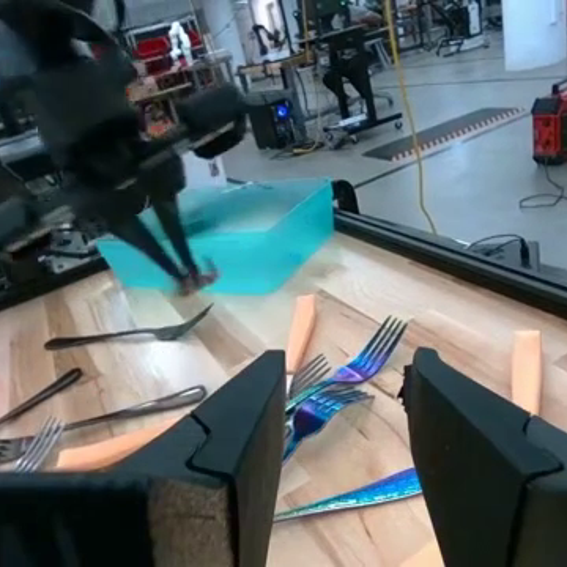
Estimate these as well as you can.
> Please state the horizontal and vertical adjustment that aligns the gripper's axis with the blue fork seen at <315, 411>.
Right: 0.003 m, then down: 0.133 m
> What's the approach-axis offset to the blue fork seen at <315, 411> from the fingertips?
About 0.182 m
